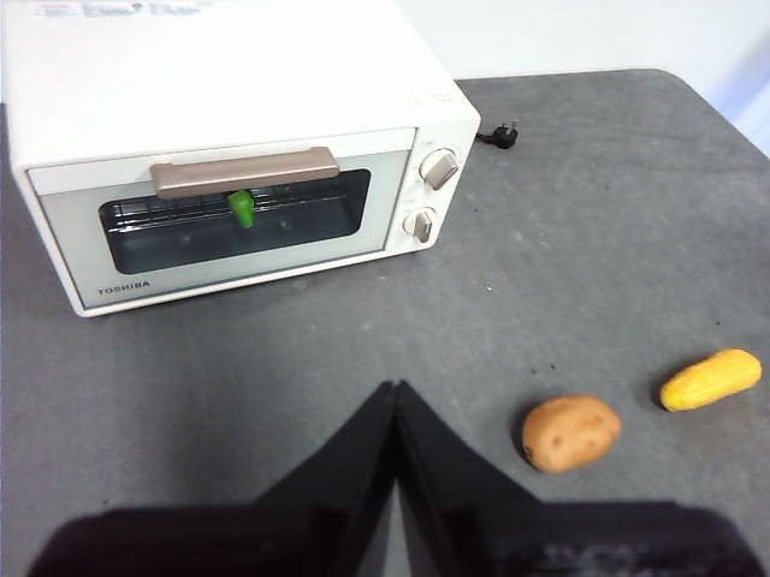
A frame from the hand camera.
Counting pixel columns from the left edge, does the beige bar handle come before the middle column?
Yes
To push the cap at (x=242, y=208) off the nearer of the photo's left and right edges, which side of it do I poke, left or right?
Right
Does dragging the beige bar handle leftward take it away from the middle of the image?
Yes
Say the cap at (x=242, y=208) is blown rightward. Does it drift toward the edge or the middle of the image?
The middle
